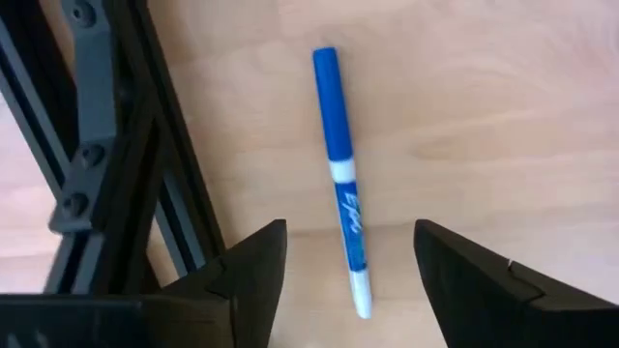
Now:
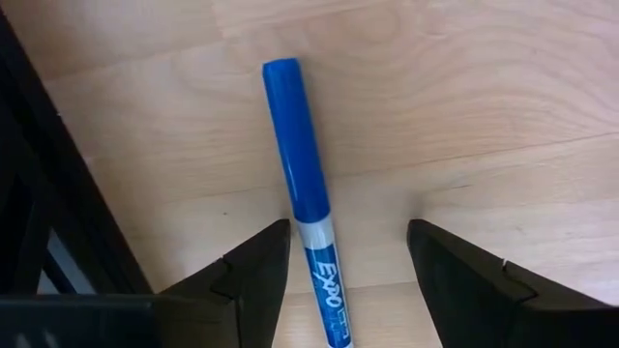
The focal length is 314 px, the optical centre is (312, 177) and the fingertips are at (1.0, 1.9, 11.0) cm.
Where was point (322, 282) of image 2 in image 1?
[348, 211]
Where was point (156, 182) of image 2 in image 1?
[231, 137]
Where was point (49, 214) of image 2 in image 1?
[166, 156]
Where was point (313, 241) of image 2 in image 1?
[342, 179]
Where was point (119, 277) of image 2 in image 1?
[201, 211]
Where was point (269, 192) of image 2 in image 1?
[311, 146]
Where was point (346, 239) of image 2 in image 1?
[367, 186]
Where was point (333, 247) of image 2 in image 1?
[355, 185]
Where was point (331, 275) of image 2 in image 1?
[355, 205]
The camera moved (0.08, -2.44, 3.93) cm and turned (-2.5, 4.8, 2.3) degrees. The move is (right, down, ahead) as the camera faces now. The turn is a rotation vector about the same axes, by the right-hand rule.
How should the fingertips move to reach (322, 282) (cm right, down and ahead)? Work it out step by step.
Match in image 1: (348, 211)
Lens distortion: small
With the camera's turn undone = (348, 211) rotated by (2.5, -4.8, -2.3) degrees = (323, 196)
Disparity in y = 196 - 282 = -86 px
Pixels from centre = 196 - 177 = 19 px
Depth = (focal length * move down - pixels from centre * move ahead) / disparity = (314 * (-2.44) - 19 * 3.93) / (-86) = (-766.16 - 74.67) / (-86) = -840.83 / (-86) = 9.8 cm
Right of the camera = (x - centre x) * depth / focal length = (322 - 312) * 9.8 / 314 = 0.3 cm
Down from the camera = (y - centre y) * depth / focal length = (282 - 177) * 9.8 / 314 = 3.3 cm
From the fingertips = (right, down, depth) - fingertips = (0.3, 3.3, 9.8) - (1.0, 1.9, 11.0) = (-0.7, 1.4, -1.2) cm
Is that point where the fingertips would close? yes
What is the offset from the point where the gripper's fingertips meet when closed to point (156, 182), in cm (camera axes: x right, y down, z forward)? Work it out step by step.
Match in image 1: (231, 137)
Lens distortion: small
With the camera's turn undone = (231, 137) rotated by (2.5, -4.8, -2.3) degrees = (200, 126)
Disparity in y = 126 - 182 = -56 px
Pixels from centre = 126 - 177 = -51 px
Depth = (focal length * move down - pixels from centre * move ahead) / disparity = (314 * (-2.44) - (-51) * 3.93) / (-56) = (-766.16 - (-200.43)) / (-56) = -565.73 / (-56) = 10.1 cm
Right of the camera = (x - centre x) * depth / focal length = (156 - 312) * 10.1 / 314 = -5.0 cm
Down from the camera = (y - centre y) * depth / focal length = (182 - 177) * 10.1 / 314 = 0.2 cm
From the fingertips = (right, down, depth) - fingertips = (-5.0, 0.2, 10.1) - (1.0, 1.9, 11.0) = (-6.0, -1.7, -0.9) cm
Is that point where the fingertips would close? no
